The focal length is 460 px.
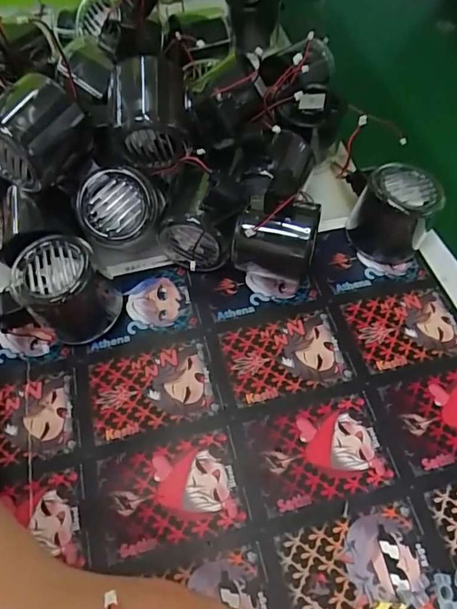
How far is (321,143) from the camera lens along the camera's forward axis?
0.407 meters

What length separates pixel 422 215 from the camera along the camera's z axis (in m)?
0.328

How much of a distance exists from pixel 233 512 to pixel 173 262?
0.187 m

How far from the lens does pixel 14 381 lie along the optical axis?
0.309 meters

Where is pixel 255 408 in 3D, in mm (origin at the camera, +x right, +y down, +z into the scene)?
(17, 67, 298)

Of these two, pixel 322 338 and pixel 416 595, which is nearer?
pixel 416 595

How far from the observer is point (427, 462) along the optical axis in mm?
281

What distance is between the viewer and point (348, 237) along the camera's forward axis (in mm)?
379

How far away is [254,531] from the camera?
263 mm

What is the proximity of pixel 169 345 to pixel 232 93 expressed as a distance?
0.197 metres

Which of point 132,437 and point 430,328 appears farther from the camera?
point 430,328

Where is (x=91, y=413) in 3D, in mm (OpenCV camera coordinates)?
(-89, 70, 299)

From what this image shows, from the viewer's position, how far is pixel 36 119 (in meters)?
0.289

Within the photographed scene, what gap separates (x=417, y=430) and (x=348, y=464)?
50mm

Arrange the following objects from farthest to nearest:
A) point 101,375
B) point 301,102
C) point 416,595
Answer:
point 301,102, point 101,375, point 416,595

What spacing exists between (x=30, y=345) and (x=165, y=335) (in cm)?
9.4

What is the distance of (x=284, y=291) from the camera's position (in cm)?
34.9

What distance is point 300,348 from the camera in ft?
1.052

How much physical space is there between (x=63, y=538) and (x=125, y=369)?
105mm

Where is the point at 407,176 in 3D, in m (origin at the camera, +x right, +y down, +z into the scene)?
(0.135, -0.097, 0.346)

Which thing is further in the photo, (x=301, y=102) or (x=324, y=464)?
(x=301, y=102)

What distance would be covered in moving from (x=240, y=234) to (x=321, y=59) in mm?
232

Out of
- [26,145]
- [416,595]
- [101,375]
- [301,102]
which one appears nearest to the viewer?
[416,595]
